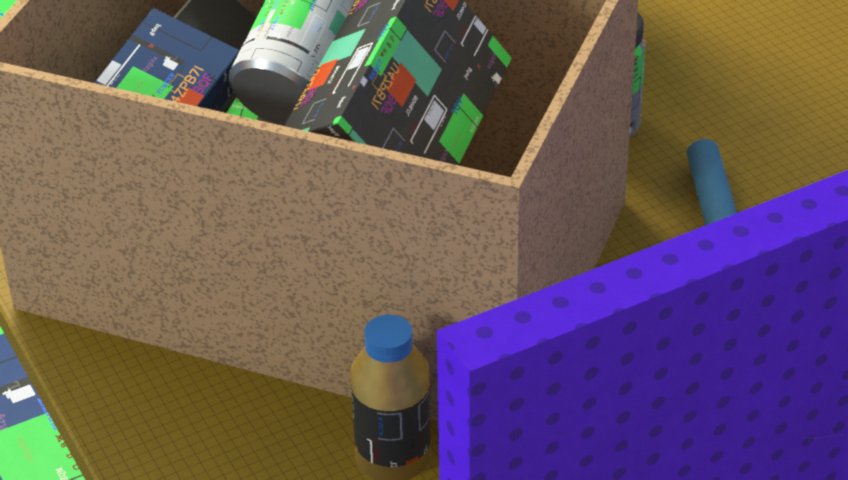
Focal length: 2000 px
Prompt: Please tell me the depth of the bottle @ x=391, y=402 as seen from the camera. Use a full sentence.
Response: The camera's distance to the bottle @ x=391, y=402 comes out to 1.26 meters.

Prompt: the depth at the box @ x=405, y=78? Use a full sentence.
Response: The depth of the box @ x=405, y=78 is 1.29 meters.

Prompt: Can you see whether pixel x=730, y=441 or pixel x=162, y=21 is farther from the camera? Use a full sentence.
Response: When pixel x=730, y=441 and pixel x=162, y=21 are compared by camera distance, the farther is pixel x=162, y=21.

Prompt: Range to pixel x=238, y=89? Use a full sentence.
Response: The range from the camera to pixel x=238, y=89 is 1.34 meters.

Prompt: how far is the box @ x=405, y=78 from the bottle @ x=391, y=402 in real life
Use a full sentence.
Response: The distance separating the bottle @ x=391, y=402 and the box @ x=405, y=78 is roughly 0.21 meters.

Prompt: Checking: how far is pixel x=35, y=249 from pixel x=162, y=21? Use a full sentence.
Response: Measured in 3D, the distance from pixel x=35, y=249 to pixel x=162, y=21 is 0.18 meters.

Prompt: Tell me how far into the scene pixel x=488, y=141 sits, measured from the camera. Use a full sentence.
Response: In this image, the depth of pixel x=488, y=141 is roughly 1.52 meters.

Prompt: Compute the depth of pixel x=264, y=349 in camera coordinates. Use a full sentence.
Response: By my estimate, pixel x=264, y=349 is 1.37 meters from the camera.

